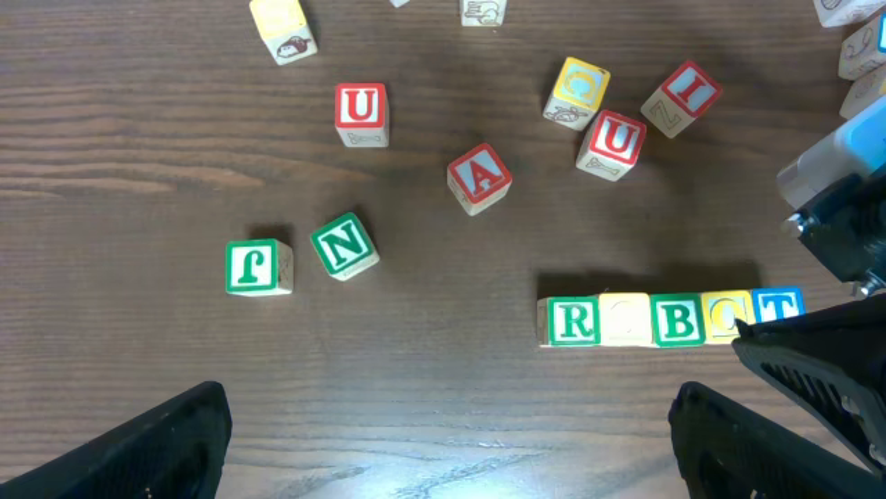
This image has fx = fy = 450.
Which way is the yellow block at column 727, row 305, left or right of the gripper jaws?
right

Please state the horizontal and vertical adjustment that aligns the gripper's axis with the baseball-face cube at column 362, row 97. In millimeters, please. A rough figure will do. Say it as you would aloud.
left by fifty-two millimetres; up by thirty-four millimetres

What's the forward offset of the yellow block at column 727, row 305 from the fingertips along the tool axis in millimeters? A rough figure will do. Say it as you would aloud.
one hundred forty-nine millimetres

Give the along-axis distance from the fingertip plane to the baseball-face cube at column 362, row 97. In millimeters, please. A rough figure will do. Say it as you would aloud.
two hundred twenty millimetres

